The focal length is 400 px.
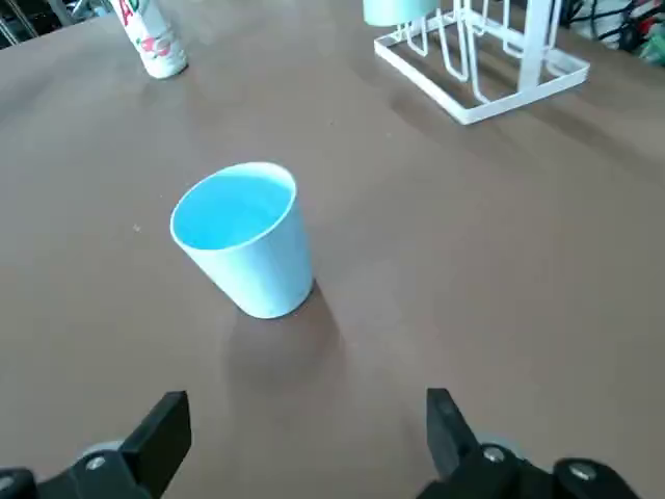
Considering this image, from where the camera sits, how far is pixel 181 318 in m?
0.29

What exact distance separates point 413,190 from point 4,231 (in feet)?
1.40

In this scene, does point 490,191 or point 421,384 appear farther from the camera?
point 490,191

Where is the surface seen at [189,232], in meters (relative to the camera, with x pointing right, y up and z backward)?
(-0.087, 0.011, -0.242)

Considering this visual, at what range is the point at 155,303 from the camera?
0.31 metres

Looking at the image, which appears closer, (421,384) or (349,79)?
(421,384)

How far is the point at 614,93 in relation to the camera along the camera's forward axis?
36.6 cm

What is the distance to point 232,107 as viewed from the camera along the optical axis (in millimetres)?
510

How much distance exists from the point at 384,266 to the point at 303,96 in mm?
293

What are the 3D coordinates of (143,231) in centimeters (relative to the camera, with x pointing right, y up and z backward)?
(-17.7, 1.9, -37.4)

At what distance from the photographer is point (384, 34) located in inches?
22.17

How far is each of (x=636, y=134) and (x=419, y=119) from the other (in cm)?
18.3

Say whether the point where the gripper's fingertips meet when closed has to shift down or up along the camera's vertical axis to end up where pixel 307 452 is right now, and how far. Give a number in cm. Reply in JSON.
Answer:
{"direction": "down", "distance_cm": 5.3}

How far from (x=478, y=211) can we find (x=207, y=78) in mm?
470

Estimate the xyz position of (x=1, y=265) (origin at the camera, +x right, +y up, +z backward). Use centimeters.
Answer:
(-31.9, -1.4, -38.4)

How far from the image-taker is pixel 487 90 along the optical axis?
408 mm

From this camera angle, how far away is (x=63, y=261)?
14.51 inches

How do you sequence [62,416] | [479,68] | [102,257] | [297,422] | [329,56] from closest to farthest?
[297,422], [62,416], [102,257], [479,68], [329,56]

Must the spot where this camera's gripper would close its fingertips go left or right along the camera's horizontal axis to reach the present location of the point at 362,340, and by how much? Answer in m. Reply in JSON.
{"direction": "right", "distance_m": 0.026}

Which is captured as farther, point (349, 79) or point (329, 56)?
point (329, 56)

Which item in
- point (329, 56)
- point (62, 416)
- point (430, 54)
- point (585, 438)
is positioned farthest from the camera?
point (329, 56)

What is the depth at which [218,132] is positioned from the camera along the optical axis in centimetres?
47.3

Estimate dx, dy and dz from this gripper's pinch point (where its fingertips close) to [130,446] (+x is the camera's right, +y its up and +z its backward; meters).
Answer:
(-0.046, 0.002, 0.049)

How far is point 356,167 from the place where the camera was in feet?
1.22

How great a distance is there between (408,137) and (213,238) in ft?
0.72

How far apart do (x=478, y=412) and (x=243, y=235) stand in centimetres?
18.4

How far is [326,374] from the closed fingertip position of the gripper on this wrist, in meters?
0.09
